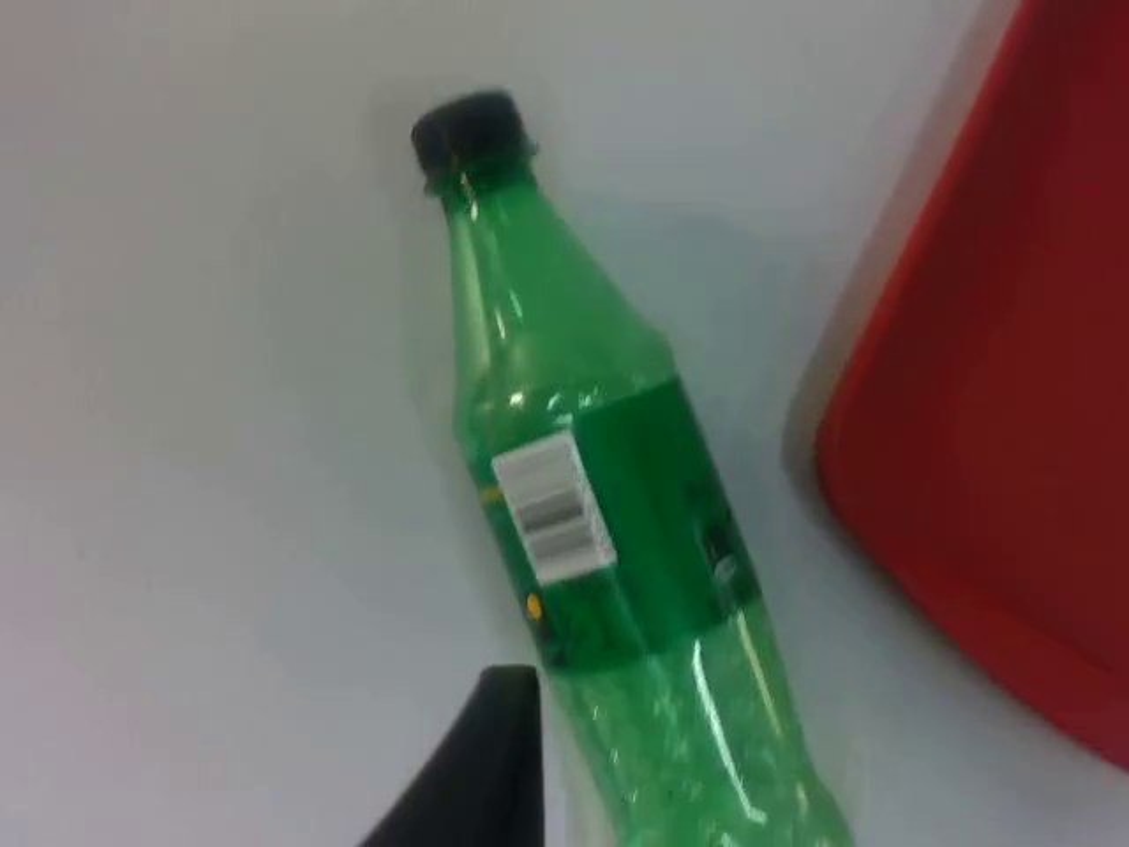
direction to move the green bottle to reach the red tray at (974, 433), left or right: right
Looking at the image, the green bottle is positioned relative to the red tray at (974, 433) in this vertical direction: down.
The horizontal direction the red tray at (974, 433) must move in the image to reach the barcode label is left.
